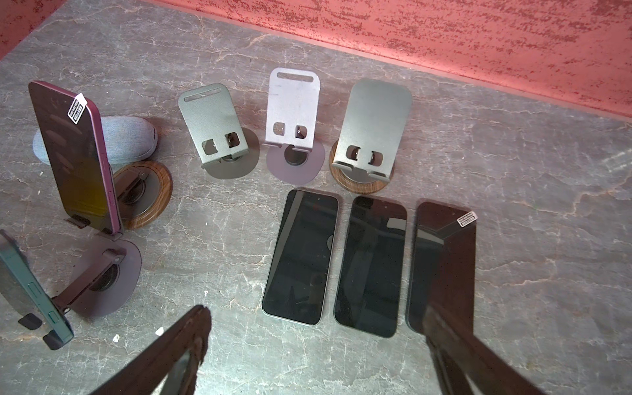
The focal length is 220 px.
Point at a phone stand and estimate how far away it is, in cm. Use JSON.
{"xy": [378, 107], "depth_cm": 24.9}
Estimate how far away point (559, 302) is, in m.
0.26
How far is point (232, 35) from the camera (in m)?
0.42
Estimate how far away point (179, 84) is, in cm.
38.1
